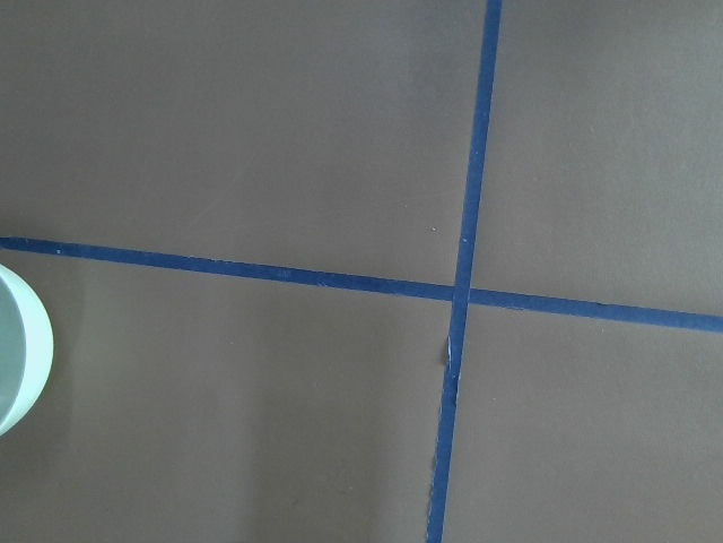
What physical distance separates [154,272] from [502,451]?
26.7 centimetres

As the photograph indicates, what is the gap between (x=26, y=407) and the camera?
0.336 m

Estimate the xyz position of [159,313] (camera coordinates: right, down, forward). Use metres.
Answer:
(-0.143, 0.031, 0.368)

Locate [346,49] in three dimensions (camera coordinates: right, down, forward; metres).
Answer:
(-0.012, -0.153, 0.363)

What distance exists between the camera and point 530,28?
350mm

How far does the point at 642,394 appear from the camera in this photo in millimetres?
330

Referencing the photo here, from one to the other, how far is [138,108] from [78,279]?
0.131 m

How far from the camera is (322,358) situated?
0.354 m

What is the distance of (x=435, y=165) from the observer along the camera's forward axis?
0.352 meters

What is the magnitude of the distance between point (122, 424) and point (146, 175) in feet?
0.580

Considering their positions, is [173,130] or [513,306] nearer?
[513,306]

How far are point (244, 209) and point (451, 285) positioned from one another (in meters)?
0.152

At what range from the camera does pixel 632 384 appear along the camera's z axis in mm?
331

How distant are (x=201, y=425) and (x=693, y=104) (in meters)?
0.389

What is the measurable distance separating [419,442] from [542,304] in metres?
0.121

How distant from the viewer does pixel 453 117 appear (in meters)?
0.352

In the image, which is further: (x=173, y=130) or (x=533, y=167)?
(x=173, y=130)

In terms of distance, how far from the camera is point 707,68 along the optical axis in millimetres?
336

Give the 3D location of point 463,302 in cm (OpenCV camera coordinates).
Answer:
(6.7, 2.2, 34.5)

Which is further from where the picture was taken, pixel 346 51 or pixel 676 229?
pixel 346 51

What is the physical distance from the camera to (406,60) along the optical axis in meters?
0.358
